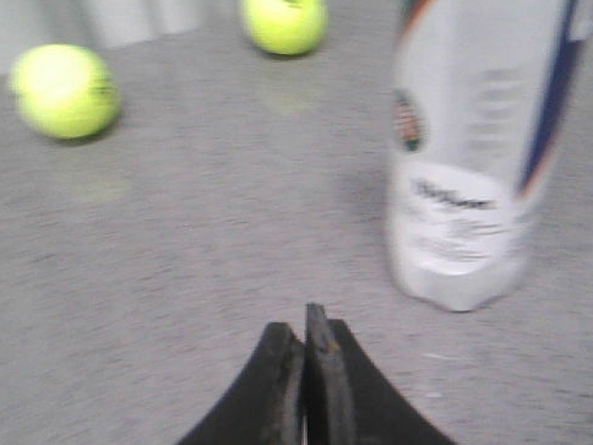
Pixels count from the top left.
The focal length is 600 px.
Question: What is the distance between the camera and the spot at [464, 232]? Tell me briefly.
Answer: The camera sees the spot at [464, 232] at a depth of 28.2cm.

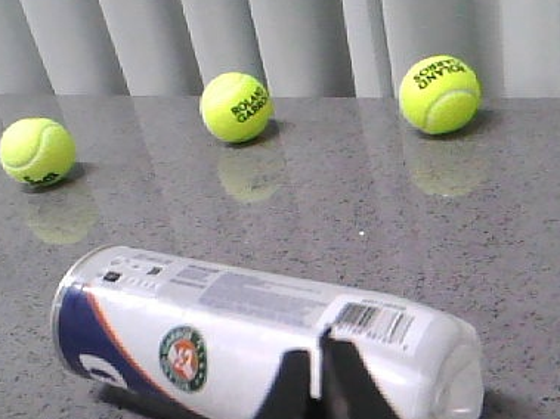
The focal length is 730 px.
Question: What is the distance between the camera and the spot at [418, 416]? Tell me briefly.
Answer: The camera sees the spot at [418, 416] at a depth of 26.6cm.

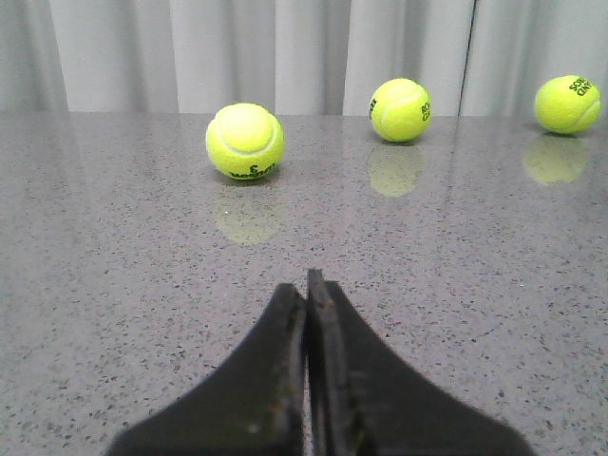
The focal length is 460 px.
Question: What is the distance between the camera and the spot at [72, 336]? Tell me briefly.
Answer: The camera sees the spot at [72, 336] at a depth of 23.9cm.

